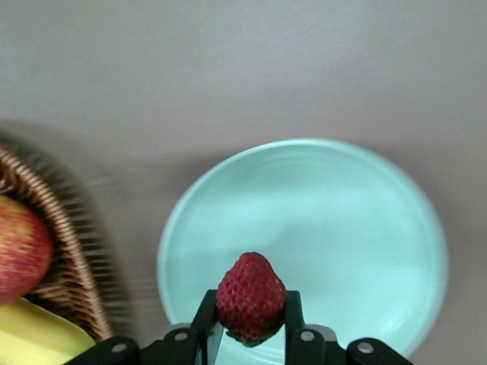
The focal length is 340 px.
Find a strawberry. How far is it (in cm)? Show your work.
Pixel: (250, 296)
Endpoints: (229, 270), (273, 334)
Size in the image = √((273 − 229)² + (334 − 270)²) = 78 px
Real size ≈ 3.3 cm
Depth = focal length × real size ÷ size in the image = 340 × 3.3 ÷ 78 = 14.4 cm
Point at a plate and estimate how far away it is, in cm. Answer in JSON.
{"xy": [340, 223], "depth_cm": 24.8}
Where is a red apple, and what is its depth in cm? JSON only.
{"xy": [15, 249], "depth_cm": 20.2}
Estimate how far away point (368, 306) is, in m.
0.26
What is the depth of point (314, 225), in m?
0.25
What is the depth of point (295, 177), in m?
0.24
